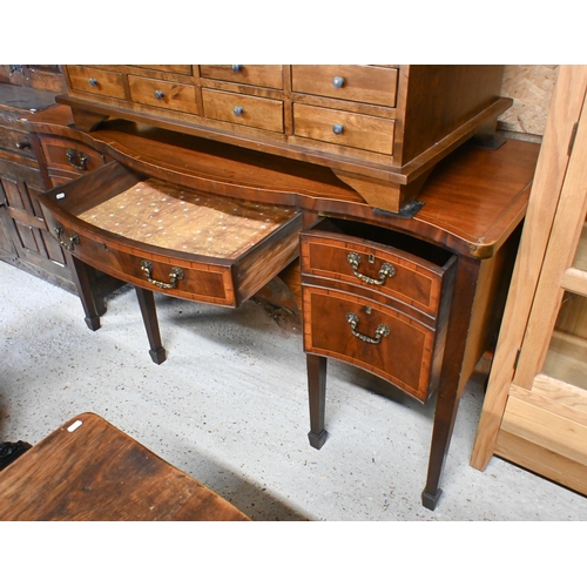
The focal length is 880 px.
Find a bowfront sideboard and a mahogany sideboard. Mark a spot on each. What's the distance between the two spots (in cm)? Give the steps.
Bowfront sideboard: pixel (299, 203), depth ≈ 272.2 cm
Mahogany sideboard: pixel (334, 240), depth ≈ 262.5 cm
Difference in the image plane ≈ 15.5 cm
Depth difference = 272.2 - 262.5 = 9.7 cm
Straight-line distance = sqrt(difference in the image plane^2 + depth difference^2) = sqrt(15.5^2 + 9.7^2) = 18.3 cm
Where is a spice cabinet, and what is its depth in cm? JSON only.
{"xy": [308, 114], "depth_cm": 258.5}
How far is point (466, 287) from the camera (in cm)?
250.6
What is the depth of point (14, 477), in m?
2.34
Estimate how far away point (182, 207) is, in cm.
309.3
